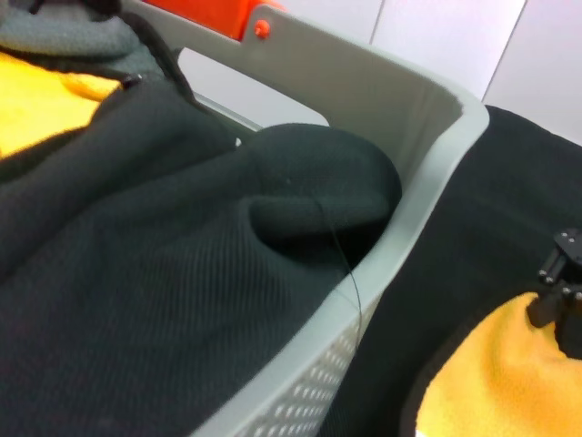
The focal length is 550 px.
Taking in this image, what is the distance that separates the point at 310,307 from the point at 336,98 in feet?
0.478

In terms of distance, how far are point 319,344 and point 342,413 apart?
19.5 centimetres

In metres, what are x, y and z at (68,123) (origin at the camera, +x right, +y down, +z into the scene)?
(-0.098, -0.044, 0.252)

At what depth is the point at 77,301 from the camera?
108mm

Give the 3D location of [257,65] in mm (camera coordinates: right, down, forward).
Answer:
(-14, -80, 283)

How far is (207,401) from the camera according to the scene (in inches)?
4.24

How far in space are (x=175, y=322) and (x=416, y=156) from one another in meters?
0.150

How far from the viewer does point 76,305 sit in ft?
0.353

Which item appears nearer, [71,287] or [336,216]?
[71,287]

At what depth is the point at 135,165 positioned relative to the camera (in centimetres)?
13.0

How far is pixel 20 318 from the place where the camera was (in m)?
0.098

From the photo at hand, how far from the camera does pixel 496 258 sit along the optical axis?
49.0 centimetres

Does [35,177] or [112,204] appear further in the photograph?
[112,204]

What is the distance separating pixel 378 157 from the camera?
0.659 ft

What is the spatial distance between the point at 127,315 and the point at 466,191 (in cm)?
52.5

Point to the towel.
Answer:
(482, 373)

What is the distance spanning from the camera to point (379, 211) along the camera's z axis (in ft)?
0.575

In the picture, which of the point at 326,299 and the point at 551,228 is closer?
the point at 326,299
